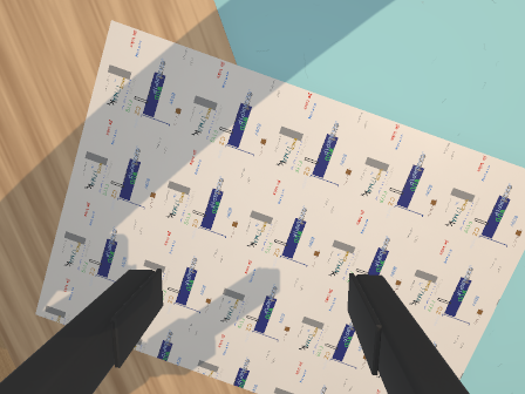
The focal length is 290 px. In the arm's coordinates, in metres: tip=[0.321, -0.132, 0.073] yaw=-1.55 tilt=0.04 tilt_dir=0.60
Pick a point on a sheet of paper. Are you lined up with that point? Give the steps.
Sheet of paper: at (279, 225)
Going straight down, the gripper lands at: (266, 237)
Offset right in the image ~ 0.008 m
Offset up in the image ~ 0.008 m
Image right, in the arm's axes = (cos(yaw), sin(yaw)) = (cos(-1.55), sin(-1.55)) = (0.021, -1.000)
Image up, in the arm's axes = (-sin(yaw), cos(yaw)) = (1.000, 0.021)
Move = offset right * image right + offset up * image up = 0.008 * (0.021, -1.000) + 0.008 * (1.000, 0.021) = (0.008, -0.008) m
Target = tip + move = (0.321, -0.132) + (0.008, -0.008) = (0.329, -0.140) m
Distance to move = sqrt(0.008**2 + (-0.008)**2) = 0.011 m
Lined up (within 0.02 m)? 0.011 < 0.02, so yes
